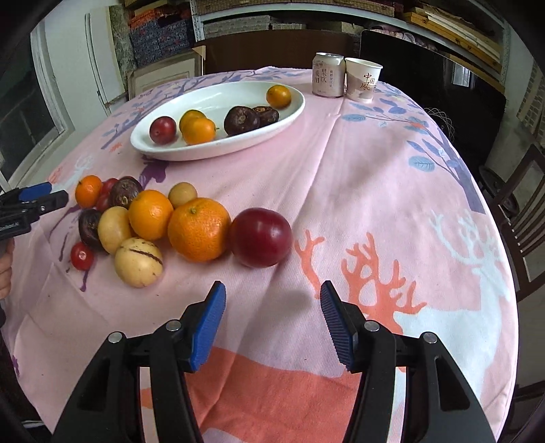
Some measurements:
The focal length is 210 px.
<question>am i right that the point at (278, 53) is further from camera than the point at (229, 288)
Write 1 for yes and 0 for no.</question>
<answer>1</answer>
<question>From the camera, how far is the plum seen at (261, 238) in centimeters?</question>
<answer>12 centimetres</answer>
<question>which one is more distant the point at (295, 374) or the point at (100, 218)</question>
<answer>The point at (100, 218)</answer>
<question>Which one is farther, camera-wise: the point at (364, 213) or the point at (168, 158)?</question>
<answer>The point at (168, 158)</answer>
